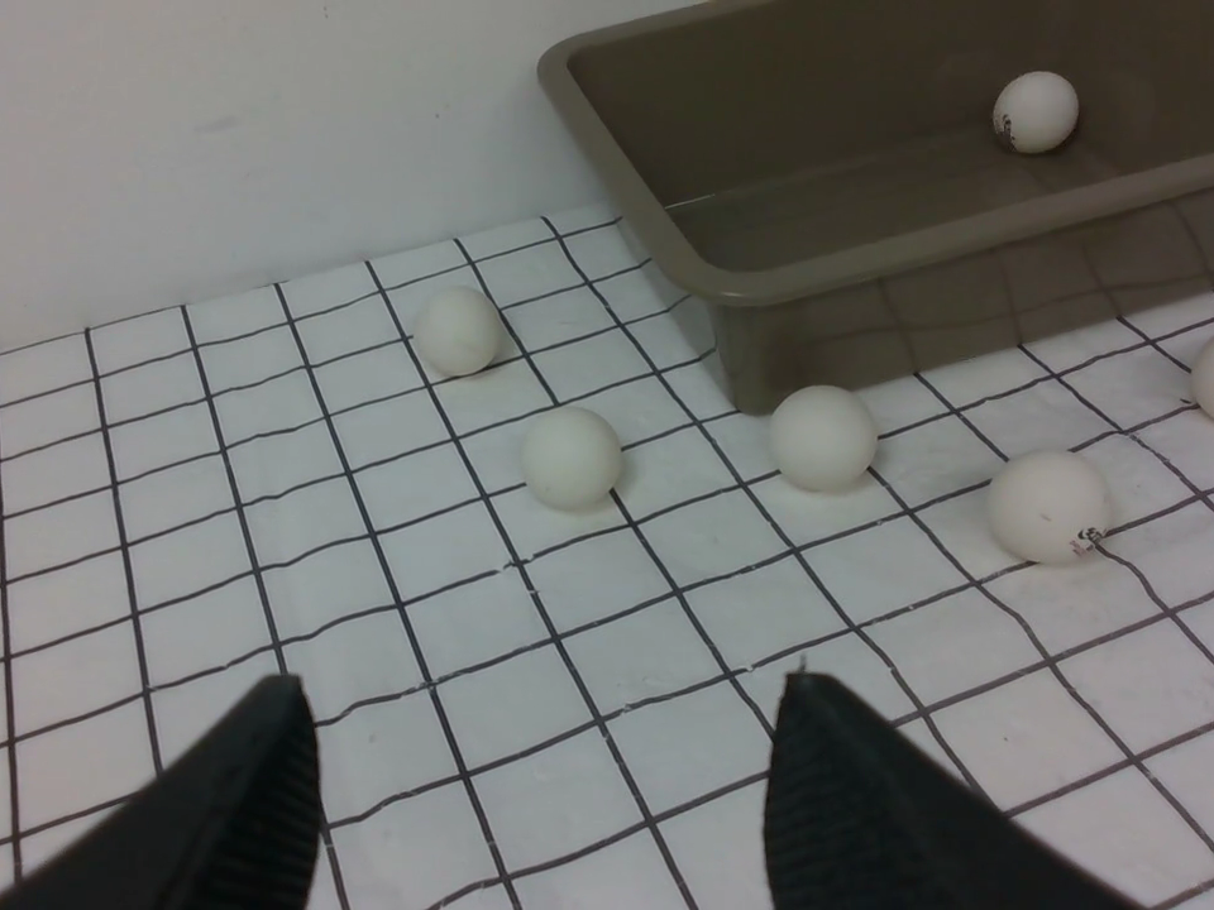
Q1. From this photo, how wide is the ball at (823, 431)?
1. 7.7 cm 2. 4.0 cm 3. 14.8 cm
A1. 2

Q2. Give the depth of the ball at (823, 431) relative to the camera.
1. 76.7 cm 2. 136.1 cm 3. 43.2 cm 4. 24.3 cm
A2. 3

